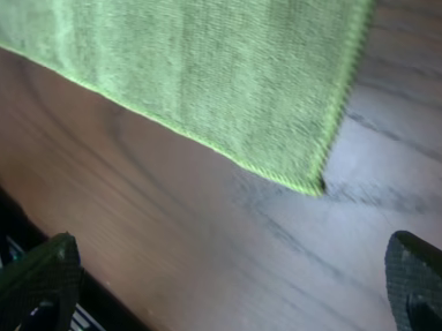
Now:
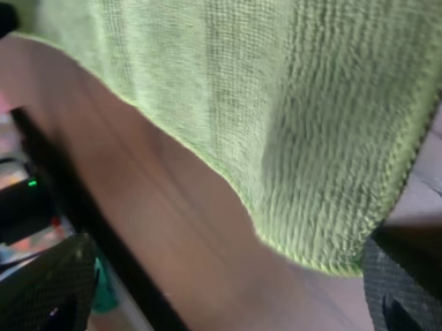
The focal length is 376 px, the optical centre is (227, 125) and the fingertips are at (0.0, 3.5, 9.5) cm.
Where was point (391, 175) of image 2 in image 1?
[331, 109]
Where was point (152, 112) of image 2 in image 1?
[118, 93]
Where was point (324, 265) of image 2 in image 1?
[289, 181]
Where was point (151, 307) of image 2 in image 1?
[92, 300]
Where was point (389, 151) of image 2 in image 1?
[329, 91]
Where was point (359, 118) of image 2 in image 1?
[311, 67]
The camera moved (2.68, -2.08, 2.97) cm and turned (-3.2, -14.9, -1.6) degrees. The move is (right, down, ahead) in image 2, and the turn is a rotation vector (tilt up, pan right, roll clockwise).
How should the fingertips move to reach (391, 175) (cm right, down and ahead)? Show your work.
Match in image 1: (331, 109)
Lens distortion: small
Without the rotation = (331, 109) rotated by (3.2, 14.9, 1.6) degrees = (449, 89)
Disparity in y = 89 − 175 = -86 px
Pixels from centre = 89 − 125 = -36 px
Depth = (focal length × move down − pixels from centre × move ahead) ÷ disparity = (376 × (-2.08) − (-36) × 2.97) ÷ (-86) = (-782.08 − (-106.92)) ÷ (-86) = -675.16 ÷ (-86) = 7.9 cm
Right of the camera = (x − centre x) × depth ÷ focal length = (391 − 227) × 7.9 ÷ 376 = 3.4 cm
Down from the camera = (y − centre y) × depth ÷ focal length = (175 − 125) × 7.9 ÷ 376 = 1.1 cm
Offset = (right, down, depth) − fingertips = (3.4, 1.1, 7.9) − (0.0, 3.5, 9.5) = (3.4, -2.4, -1.6) cm
Between the fingers? no
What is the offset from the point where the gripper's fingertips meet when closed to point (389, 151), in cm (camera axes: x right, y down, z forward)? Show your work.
Match in image 1: (329, 91)
Lens distortion: small
Without the rotation = (329, 91) rotated by (3.2, 14.9, 1.6) degrees = (447, 69)
Disparity in y = 69 − 151 = -82 px
Pixels from centre = 69 − 125 = -56 px
Depth = (focal length × move down − pixels from centre × move ahead) ÷ disparity = (376 × (-2.08) − (-56) × 2.97) ÷ (-82) = (-782.08 − (-166.32)) ÷ (-82) = -615.76 ÷ (-82) = 7.5 cm
Right of the camera = (x − centre x) × depth ÷ focal length = (389 − 227) × 7.5 ÷ 376 = 3.2 cm
Down from the camera = (y − centre y) × depth ÷ focal length = (151 − 125) × 7.5 ÷ 376 = 0.5 cm
Offset = (right, down, depth) − fingertips = (3.2, 0.5, 7.5) − (0.0, 3.5, 9.5) = (3.2, -3.0, -2.0) cm
Between the fingers? no
